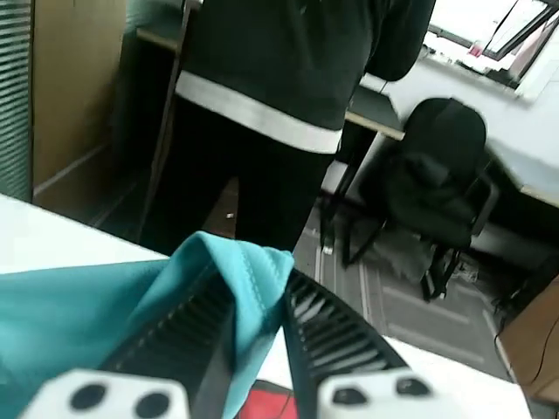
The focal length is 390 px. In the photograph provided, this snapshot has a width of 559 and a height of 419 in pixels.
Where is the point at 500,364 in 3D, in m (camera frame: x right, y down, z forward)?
(0.949, 0.693, 1.770)

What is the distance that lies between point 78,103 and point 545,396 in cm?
218.5

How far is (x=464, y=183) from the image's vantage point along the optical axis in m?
1.935

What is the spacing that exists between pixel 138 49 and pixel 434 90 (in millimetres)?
1412

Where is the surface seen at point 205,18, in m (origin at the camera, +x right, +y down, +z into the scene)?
(-0.165, -0.382, 0.791)

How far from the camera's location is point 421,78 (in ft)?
6.540

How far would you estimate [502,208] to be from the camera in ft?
6.620

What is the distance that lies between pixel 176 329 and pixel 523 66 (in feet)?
7.518

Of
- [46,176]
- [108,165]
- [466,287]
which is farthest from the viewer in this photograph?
[466,287]

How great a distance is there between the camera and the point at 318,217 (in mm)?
2232

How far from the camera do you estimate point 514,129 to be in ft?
6.674

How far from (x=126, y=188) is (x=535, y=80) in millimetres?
2067

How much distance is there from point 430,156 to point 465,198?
289 mm

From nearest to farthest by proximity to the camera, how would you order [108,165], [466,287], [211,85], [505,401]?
1. [505,401]
2. [211,85]
3. [108,165]
4. [466,287]

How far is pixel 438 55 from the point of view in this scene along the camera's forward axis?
1.949 m

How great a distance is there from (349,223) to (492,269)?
2.774 feet

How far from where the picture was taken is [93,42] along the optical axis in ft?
4.496

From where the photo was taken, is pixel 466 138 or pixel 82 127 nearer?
pixel 82 127

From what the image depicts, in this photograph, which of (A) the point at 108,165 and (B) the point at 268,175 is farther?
(A) the point at 108,165

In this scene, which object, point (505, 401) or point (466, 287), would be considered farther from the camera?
point (466, 287)

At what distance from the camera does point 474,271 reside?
2237mm

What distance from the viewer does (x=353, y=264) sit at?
76.52 inches

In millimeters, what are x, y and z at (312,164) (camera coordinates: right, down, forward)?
(57, -107, 925)
